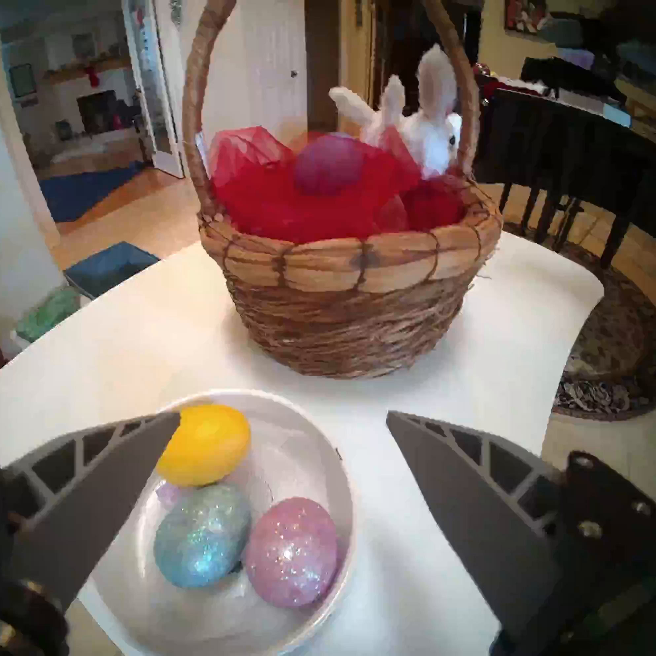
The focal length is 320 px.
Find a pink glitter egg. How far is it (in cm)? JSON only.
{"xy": [289, 552], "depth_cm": 12.4}
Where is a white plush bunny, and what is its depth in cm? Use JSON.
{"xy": [425, 132], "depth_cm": 25.1}
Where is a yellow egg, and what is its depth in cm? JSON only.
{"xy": [204, 444], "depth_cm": 15.2}
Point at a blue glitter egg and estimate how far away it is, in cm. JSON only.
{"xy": [201, 536], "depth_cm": 13.4}
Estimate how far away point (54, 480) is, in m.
0.067
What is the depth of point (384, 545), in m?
0.172
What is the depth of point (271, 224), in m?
0.208
